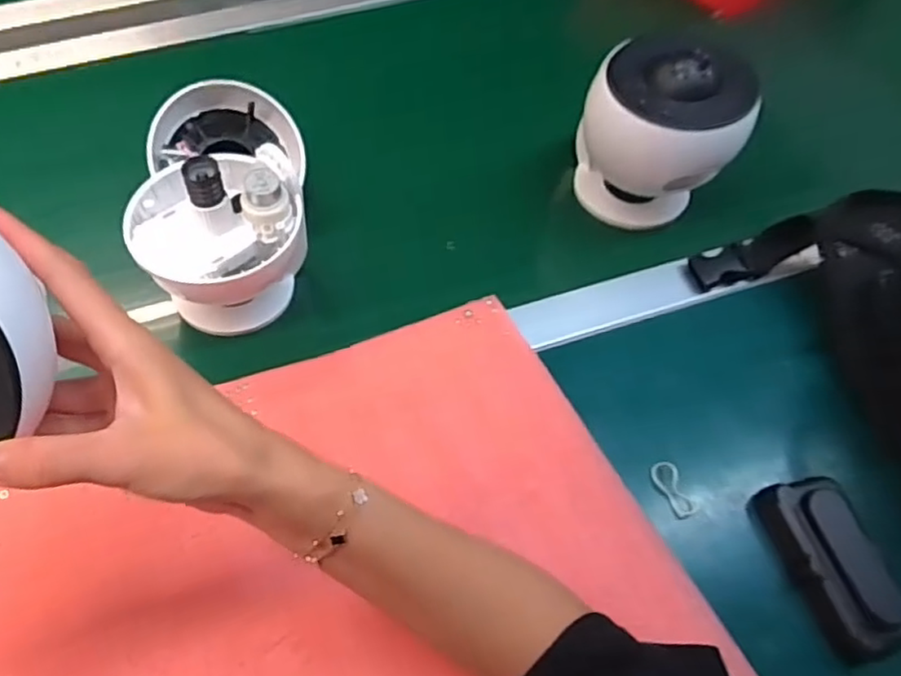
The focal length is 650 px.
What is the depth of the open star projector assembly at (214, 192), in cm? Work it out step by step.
Edge pixels: (214, 79), (214, 336)
Actual size ≈ 19.0 cm
Apparent size = 336 − 79 = 257 px
Distance = focal length × actual size ÷ apparent size = 650 × 19.0 ÷ 257 = 48.1 cm
